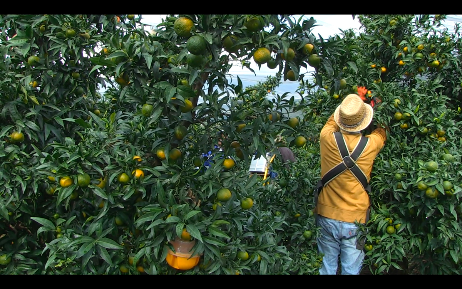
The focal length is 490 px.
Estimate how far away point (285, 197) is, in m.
3.643
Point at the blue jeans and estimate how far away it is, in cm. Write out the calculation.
Location: (339, 245)
Opposite edges: (328, 217), (348, 274)
Size in pixels = √((348 − 328)² + (274 − 217)²) = 60 px
True size ≈ 45.9 cm
Depth = focal length × true size / size in pixels = 490 × 45.9 / 60 = 374.9 cm
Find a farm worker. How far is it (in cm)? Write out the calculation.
Location: (345, 183)
Opposite edges: (335, 273), (360, 87)
Size in pixels = √((360 − 335)² + (273 − 87)²) = 188 px
True size ≈ 141.6 cm
Depth = focal length × true size / size in pixels = 490 × 141.6 / 188 = 369.1 cm
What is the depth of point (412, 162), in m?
3.421
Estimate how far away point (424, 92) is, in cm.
363.3
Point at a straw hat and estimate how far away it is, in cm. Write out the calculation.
Location: (353, 114)
Opposite edges: (333, 116), (373, 111)
Size in pixels = √((373 − 333)² + (116 − 111)²) = 40 px
True size ≈ 29.5 cm
Depth = focal length × true size / size in pixels = 490 × 29.5 / 40 = 361.4 cm
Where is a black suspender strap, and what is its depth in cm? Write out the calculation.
Location: (346, 165)
Opposite edges: (316, 218), (360, 136)
Size in pixels = √((360 − 316)² + (218 − 136)²) = 93 px
True size ≈ 70.1 cm
Depth = focal length × true size / size in pixels = 490 × 70.1 / 93 = 369.3 cm
